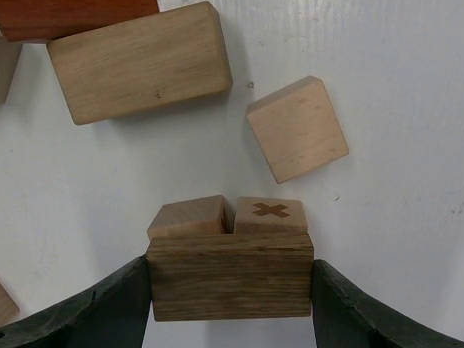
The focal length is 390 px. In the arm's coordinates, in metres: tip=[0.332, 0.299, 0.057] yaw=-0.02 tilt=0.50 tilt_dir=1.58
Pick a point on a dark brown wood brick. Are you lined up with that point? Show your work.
Dark brown wood brick: at (230, 270)
Going straight down, the gripper lands at: (230, 266)
Offset right in the picture ≈ 0.000 m
Offset up in the picture ≈ 0.003 m
Picture right, in the arm's axes = (cos(yaw), sin(yaw)) = (cos(-0.02), sin(-0.02)) = (1.000, -0.020)
Picture up, in the arm's axes = (-sin(yaw), cos(yaw)) = (0.020, 1.000)
Move = offset right × picture right + offset up × picture up = 0.000 × (1.000, -0.020) + 0.003 × (0.020, 1.000) = (0.000, 0.003) m
Target = tip + move = (0.332, 0.299) + (0.000, 0.003) = (0.332, 0.302) m
Distance to move = √(0.000² + 0.003²) = 0.003 m
Lined up (within 0.02 m)? 0.003 < 0.02, so yes
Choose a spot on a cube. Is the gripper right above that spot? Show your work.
Cube: at (297, 128)
Going straight down, the gripper lands at: (230, 266)
Offset right in the picture ≈ 0.024 m
Offset up in the picture ≈ 0.049 m
Picture right, in the arm's axes = (cos(yaw), sin(yaw)) = (cos(-0.02), sin(-0.02)) = (1.000, -0.020)
Picture up, in the arm's axes = (-sin(yaw), cos(yaw)) = (0.020, 1.000)
Move = offset right × picture right + offset up × picture up = 0.024 × (1.000, -0.020) + 0.049 × (0.020, 1.000) = (0.025, 0.049) m
Target = tip + move = (0.332, 0.299) + (0.025, 0.049) = (0.357, 0.348) m
Distance to move = √(0.025² + 0.049²) = 0.055 m
Lined up (within 0.02 m)? 0.055 ≥ 0.02, so no
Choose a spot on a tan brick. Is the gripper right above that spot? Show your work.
Tan brick: at (139, 62)
Going straight down, the gripper lands at: (230, 266)
Offset right in the picture ≈ -0.031 m
Offset up in the picture ≈ 0.073 m
Picture right, in the arm's axes = (cos(yaw), sin(yaw)) = (cos(-0.02), sin(-0.02)) = (1.000, -0.020)
Picture up, in the arm's axes = (-sin(yaw), cos(yaw)) = (0.020, 1.000)
Move = offset right × picture right + offset up × picture up = -0.031 × (1.000, -0.020) + 0.073 × (0.020, 1.000) = (-0.030, 0.074) m
Target = tip + move = (0.332, 0.299) + (-0.030, 0.074) = (0.302, 0.373) m
Distance to move = √((-0.030)² + 0.074²) = 0.080 m
Lined up (within 0.02 m)? 0.080 ≥ 0.02, so no
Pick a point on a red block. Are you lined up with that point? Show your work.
Red block: at (67, 5)
Going straight down, the gripper lands at: (230, 266)
Offset right in the picture ≈ -0.055 m
Offset up in the picture ≈ 0.092 m
Picture right, in the arm's axes = (cos(yaw), sin(yaw)) = (cos(-0.02), sin(-0.02)) = (1.000, -0.020)
Picture up, in the arm's axes = (-sin(yaw), cos(yaw)) = (0.020, 1.000)
Move = offset right × picture right + offset up × picture up = -0.055 × (1.000, -0.020) + 0.092 × (0.020, 1.000) = (-0.053, 0.093) m
Target = tip + move = (0.332, 0.299) + (-0.053, 0.093) = (0.279, 0.392) m
Distance to move = √((-0.053)² + 0.093²) = 0.107 m
Lined up (within 0.02 m)? 0.107 ≥ 0.02, so no
